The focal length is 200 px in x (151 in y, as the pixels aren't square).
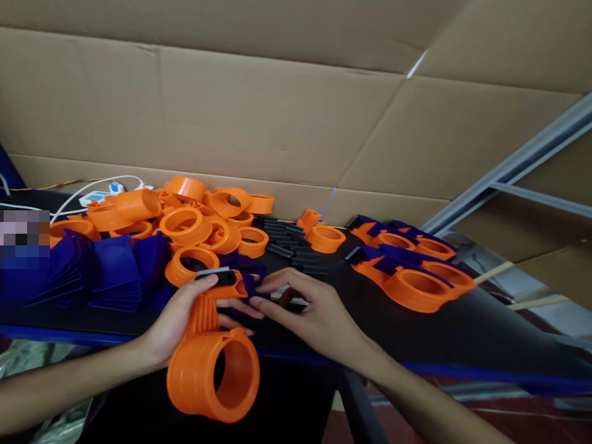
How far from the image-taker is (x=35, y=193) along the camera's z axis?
0.301 meters

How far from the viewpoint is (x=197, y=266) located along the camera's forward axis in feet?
1.044

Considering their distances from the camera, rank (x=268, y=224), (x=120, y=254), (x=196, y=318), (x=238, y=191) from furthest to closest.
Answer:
(x=268, y=224), (x=238, y=191), (x=120, y=254), (x=196, y=318)

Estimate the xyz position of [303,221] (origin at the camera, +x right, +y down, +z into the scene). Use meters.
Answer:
(0.015, -0.001, 0.561)

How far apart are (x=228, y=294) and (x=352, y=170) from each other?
1.461 ft

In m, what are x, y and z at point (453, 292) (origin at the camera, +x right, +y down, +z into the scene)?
(0.234, 0.147, 0.425)

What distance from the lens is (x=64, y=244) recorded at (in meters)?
0.206

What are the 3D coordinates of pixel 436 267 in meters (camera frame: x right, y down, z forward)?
(0.249, 0.113, 0.493)

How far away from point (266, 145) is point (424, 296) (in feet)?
1.450

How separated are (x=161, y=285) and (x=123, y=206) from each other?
0.185 m

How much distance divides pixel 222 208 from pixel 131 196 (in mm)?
189

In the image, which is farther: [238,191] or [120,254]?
[238,191]

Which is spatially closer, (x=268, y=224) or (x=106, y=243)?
(x=106, y=243)

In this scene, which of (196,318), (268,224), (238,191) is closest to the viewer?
(196,318)

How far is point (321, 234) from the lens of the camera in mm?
490

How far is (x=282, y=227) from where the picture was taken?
0.505 meters

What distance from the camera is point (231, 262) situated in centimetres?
34.3

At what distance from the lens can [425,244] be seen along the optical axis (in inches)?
22.91

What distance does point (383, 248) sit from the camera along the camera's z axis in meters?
0.487

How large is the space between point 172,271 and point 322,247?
1.064 ft

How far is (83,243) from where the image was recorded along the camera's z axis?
21.8 cm

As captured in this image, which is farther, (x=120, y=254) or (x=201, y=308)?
(x=120, y=254)

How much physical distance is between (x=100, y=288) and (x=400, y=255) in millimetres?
528
